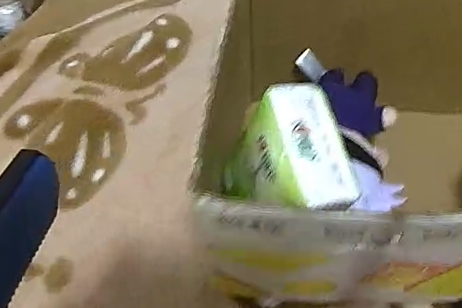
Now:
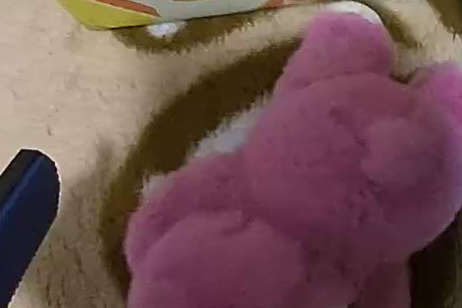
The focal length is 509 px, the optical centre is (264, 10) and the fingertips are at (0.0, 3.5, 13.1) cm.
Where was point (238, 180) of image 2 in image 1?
out of view
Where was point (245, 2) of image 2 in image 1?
[327, 299]
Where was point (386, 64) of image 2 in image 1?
out of view
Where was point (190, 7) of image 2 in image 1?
[292, 296]
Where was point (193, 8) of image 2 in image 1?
[293, 297]
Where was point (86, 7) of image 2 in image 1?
[230, 286]
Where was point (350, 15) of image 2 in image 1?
out of view
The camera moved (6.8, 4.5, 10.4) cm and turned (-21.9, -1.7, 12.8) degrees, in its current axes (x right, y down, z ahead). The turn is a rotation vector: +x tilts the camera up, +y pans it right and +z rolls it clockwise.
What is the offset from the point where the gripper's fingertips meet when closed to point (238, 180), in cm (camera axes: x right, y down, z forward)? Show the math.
In image 1: out of view, so can't triangulate
Depth ≈ 11.5 cm
Right of the camera ≈ -0.6 cm
Down from the camera ≈ 4.0 cm
From the fingertips = (right, down, depth) - fingertips = (-0.6, 4.0, 11.5) - (0.0, 3.5, 13.1) = (-0.6, 0.5, -1.6) cm
If I closed now, would that point be between the fingertips? yes
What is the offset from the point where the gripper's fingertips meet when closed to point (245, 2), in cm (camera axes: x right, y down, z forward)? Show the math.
In image 1: (327, 299)
Lens distortion: too large to triangulate
Depth ≈ 16.3 cm
Right of the camera = (x - centre x) * depth / focal length = (245 - 264) * 16.3 / 509 = -0.6 cm
Down from the camera = (y - centre y) * depth / focal length = (2 - 10) * 16.3 / 509 = -0.3 cm
From the fingertips = (right, down, depth) - fingertips = (-0.6, -0.3, 16.3) - (0.0, 3.5, 13.1) = (-0.6, -3.8, 3.2) cm
If I closed now, would that point be between the fingertips? no
